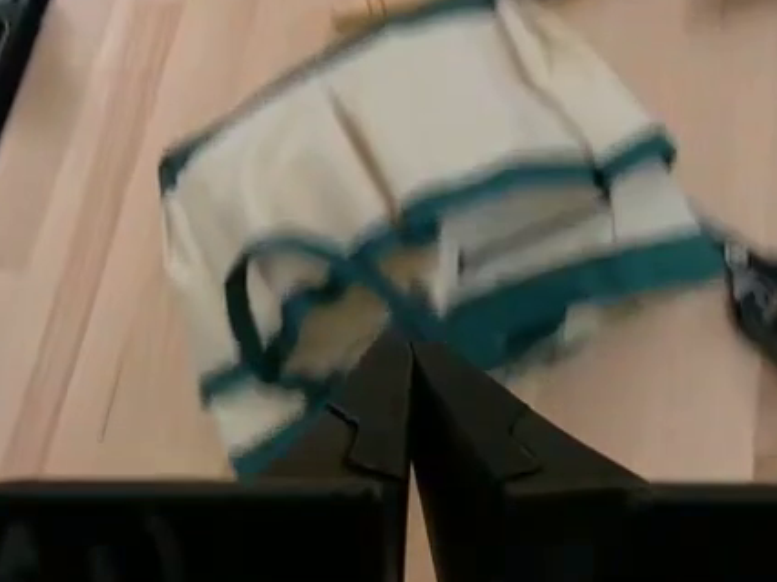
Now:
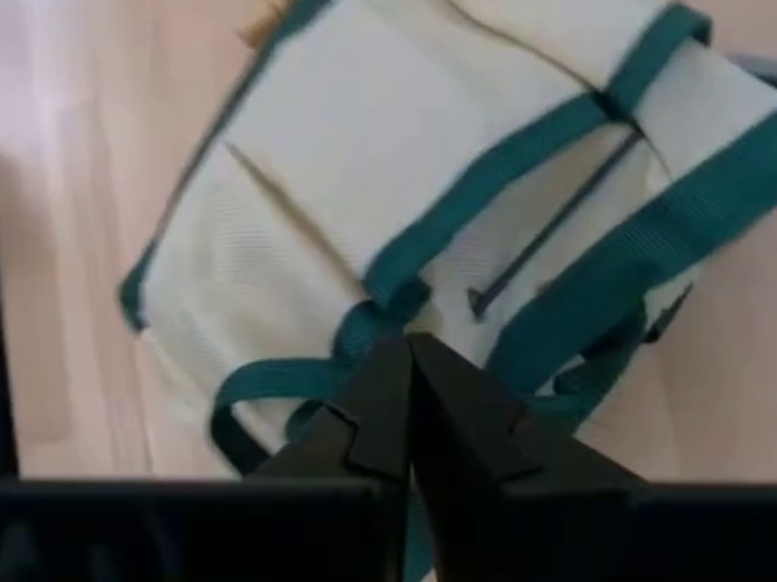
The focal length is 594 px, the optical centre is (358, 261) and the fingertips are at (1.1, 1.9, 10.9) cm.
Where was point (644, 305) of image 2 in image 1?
[566, 316]
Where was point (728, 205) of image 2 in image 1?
[644, 272]
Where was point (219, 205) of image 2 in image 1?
[297, 119]
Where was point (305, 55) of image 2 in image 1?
[405, 52]
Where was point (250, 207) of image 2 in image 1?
[324, 128]
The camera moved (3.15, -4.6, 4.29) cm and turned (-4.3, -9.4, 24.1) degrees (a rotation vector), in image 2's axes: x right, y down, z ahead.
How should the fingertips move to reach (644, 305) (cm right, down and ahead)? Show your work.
Match in image 1: (566, 316)
Lens distortion: small
With the camera's turn undone = (566, 316) rotated by (4.3, 9.4, -24.1) degrees = (676, 157)
Disparity in y = 157 − 305 = -148 px
Pixels from centre = 157 − 261 = -104 px
Depth = (focal length × move down − pixels from centre × move ahead) / disparity = (594 × (-4.6) − (-104) × 4.29) / (-148) = (-2732.4 − (-446.16)) / (-148) = -2286.24 / (-148) = 15.4 cm
Right of the camera = (x − centre x) × depth / focal length = (644 − 358) × 15.4 / 594 = 7.4 cm
Down from the camera = (y − centre y) × depth / focal length = (305 − 261) × 15.4 / 594 = 1.1 cm
Offset = (right, down, depth) − fingertips = (7.4, 1.1, 15.4) − (1.1, 1.9, 10.9) = (6.3, -0.8, 4.5) cm
Is that point where the fingertips would close? no
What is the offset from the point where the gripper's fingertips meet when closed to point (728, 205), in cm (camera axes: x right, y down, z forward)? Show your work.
Match in image 1: (644, 272)
Lens distortion: small
With the camera's turn undone = (644, 272) rotated by (4.3, 9.4, -24.1) degrees = (743, 75)
Disparity in y = 75 − 205 = -130 px
Pixels from centre = 75 − 261 = -186 px
Depth = (focal length × move down − pixels from centre × move ahead) / disparity = (594 × (-4.6) − (-186) × 4.29) / (-130) = (-2732.4 − (-797.94)) / (-130) = -1934.46 / (-130) = 14.9 cm
Right of the camera = (x − centre x) × depth / focal length = (728 − 358) × 14.9 / 594 = 9.3 cm
Down from the camera = (y − centre y) × depth / focal length = (205 − 261) × 14.9 / 594 = -1.4 cm
Offset = (right, down, depth) − fingertips = (9.3, -1.4, 14.9) − (1.1, 1.9, 10.9) = (8.2, -3.3, 4.0) cm
Is that point where the fingertips would close? no
